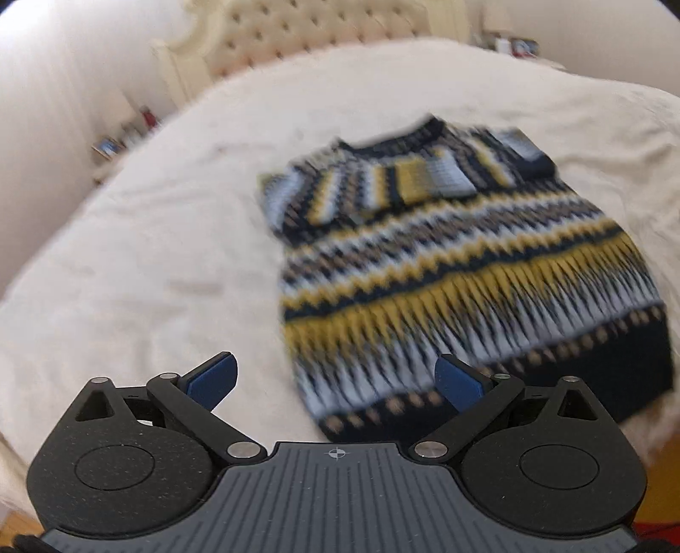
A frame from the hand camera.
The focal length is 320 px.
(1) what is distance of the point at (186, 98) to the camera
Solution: approximately 1.319 metres
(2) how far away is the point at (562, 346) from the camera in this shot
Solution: approximately 0.187 metres
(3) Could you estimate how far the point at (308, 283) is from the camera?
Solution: approximately 0.273 metres
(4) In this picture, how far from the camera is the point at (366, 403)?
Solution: approximately 0.196 metres
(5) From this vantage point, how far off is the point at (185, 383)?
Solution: approximately 0.093 metres
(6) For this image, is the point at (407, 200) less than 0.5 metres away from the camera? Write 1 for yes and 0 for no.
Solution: 1
